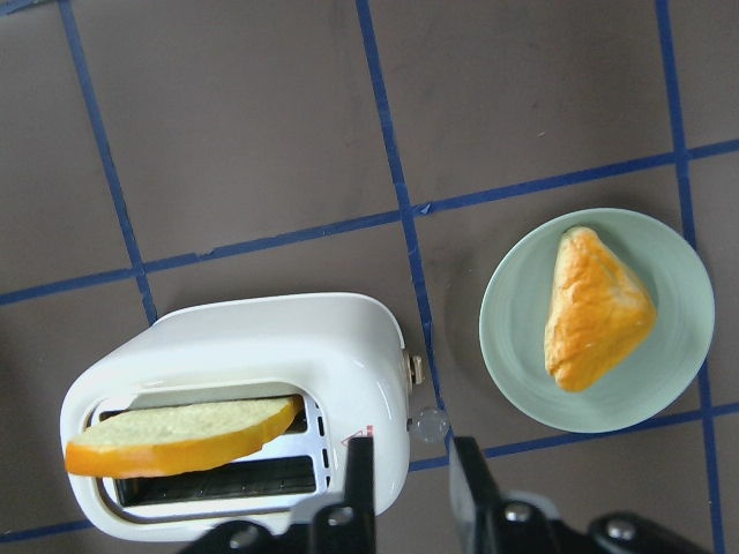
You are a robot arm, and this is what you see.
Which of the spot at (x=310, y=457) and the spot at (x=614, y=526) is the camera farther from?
spot at (x=310, y=457)
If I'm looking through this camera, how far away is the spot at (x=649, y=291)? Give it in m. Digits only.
0.470
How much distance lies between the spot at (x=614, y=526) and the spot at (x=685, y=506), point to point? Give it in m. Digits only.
0.513
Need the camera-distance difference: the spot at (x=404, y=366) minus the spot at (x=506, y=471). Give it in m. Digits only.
-0.084
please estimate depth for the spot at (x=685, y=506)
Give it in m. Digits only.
0.514
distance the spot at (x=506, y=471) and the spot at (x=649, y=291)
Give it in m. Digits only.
0.213
